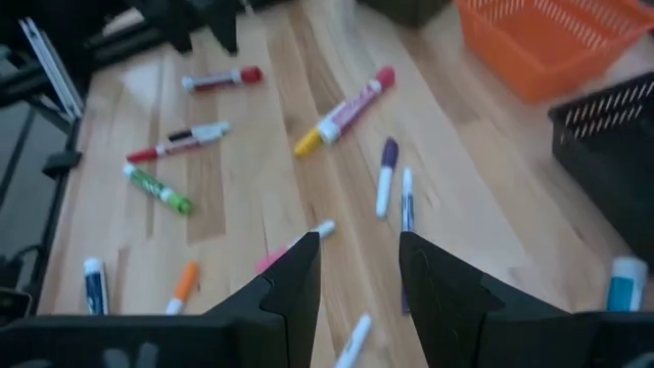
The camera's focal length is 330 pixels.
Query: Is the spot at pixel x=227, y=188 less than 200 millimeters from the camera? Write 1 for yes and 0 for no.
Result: 0
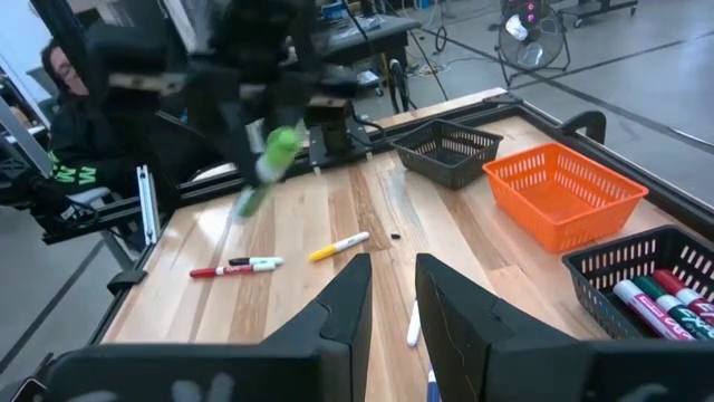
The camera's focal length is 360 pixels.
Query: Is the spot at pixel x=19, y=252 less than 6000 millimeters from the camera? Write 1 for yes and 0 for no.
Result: 1
